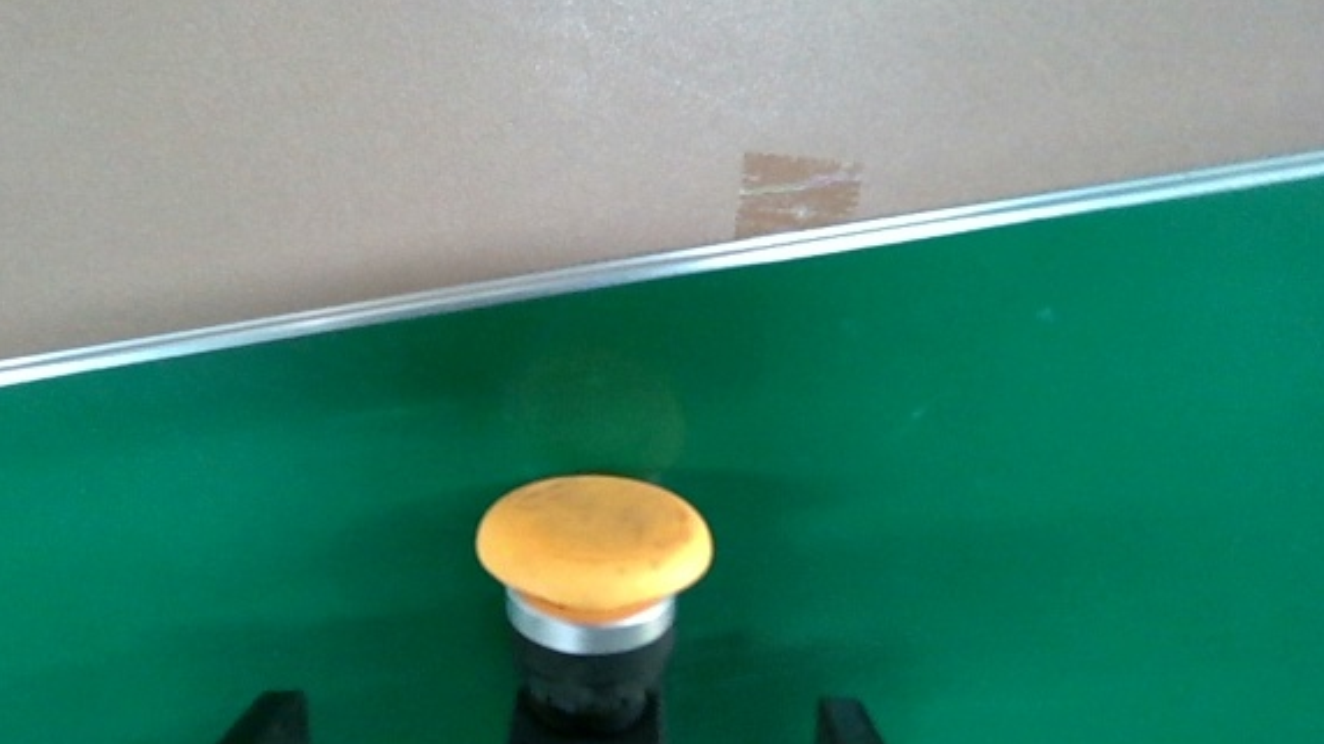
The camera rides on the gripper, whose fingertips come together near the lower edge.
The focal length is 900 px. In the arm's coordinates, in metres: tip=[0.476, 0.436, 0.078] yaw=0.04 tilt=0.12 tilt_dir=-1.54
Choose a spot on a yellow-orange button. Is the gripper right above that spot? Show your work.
Yellow-orange button: at (585, 673)
Spot straight below the gripper: (570, 724)
Offset right in the picture ≈ 0.004 m
Offset up in the picture ≈ 0.018 m
Picture right, in the arm's axes = (cos(yaw), sin(yaw)) = (cos(0.04), sin(0.04)) = (0.999, 0.040)
Picture up, in the arm's axes = (-sin(yaw), cos(yaw)) = (-0.040, 0.999)
Move = offset right × picture right + offset up × picture up = 0.004 × (0.999, 0.040) + 0.018 × (-0.040, 0.999) = (0.003, 0.018) m
Goal = tip + move = (0.476, 0.436) + (0.003, 0.018) = (0.479, 0.454) m
Distance to move = √(0.003² + 0.018²) = 0.018 m
Lined up (within 0.02 m)? 0.018 < 0.02, so yes
